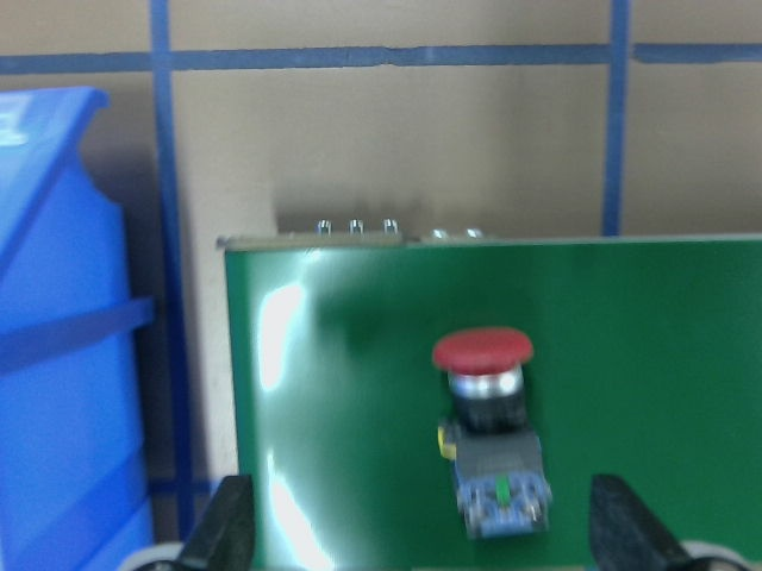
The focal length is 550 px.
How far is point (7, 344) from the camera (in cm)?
19.1
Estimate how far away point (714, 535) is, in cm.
24.7
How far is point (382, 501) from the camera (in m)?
0.248
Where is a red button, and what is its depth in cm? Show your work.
Location: (488, 350)
Edges: (432, 355), (532, 348)
Apparent size = √((532 - 432)² + (355 - 348)²) = 100 px
Actual size ≈ 4.3 cm
Depth = focal length · actual size / apparent size = 550 · 4.3 / 100 = 23.6 cm
